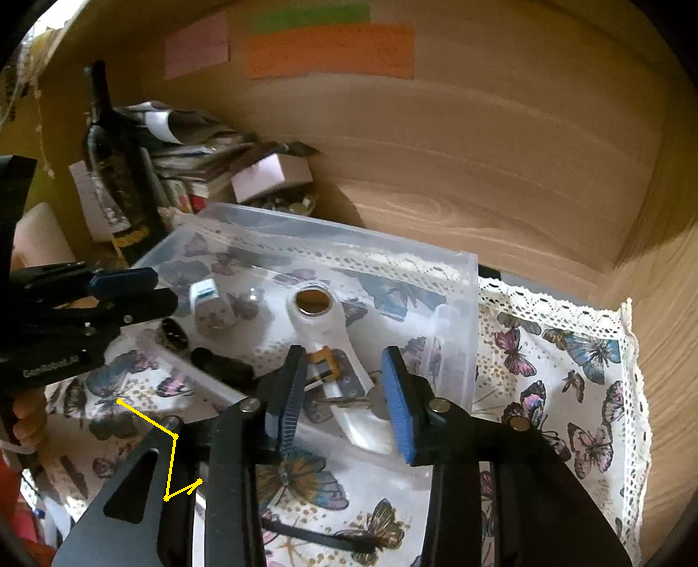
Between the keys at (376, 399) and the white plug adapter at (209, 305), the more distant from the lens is the white plug adapter.
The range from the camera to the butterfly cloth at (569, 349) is 20.9cm.
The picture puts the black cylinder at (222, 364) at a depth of 17.7cm.
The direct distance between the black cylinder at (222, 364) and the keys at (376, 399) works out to 11.3cm.
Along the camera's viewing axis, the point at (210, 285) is 20.9cm out.
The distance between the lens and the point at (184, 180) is 25.9cm.
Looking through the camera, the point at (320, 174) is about 32.7cm away.
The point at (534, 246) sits 27.9cm from the camera.
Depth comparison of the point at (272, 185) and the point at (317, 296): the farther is the point at (272, 185).
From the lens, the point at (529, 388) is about 18.2cm away.
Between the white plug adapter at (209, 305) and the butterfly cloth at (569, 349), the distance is 34.9cm.
